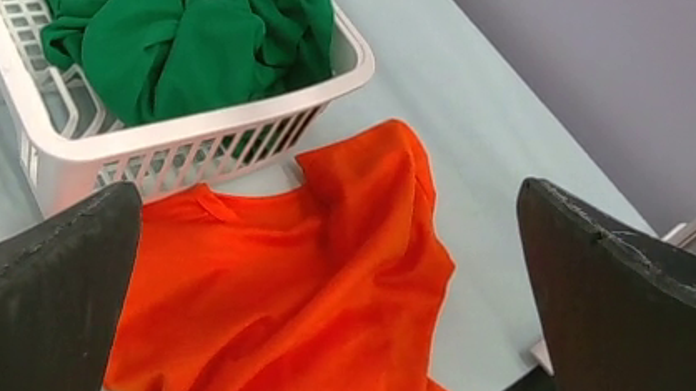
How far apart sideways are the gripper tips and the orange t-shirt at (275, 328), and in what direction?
4.3 centimetres to the left

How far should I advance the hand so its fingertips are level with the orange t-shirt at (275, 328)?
approx. 11.0 centimetres

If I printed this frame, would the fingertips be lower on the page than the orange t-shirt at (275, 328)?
no

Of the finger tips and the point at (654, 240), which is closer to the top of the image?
the finger tips

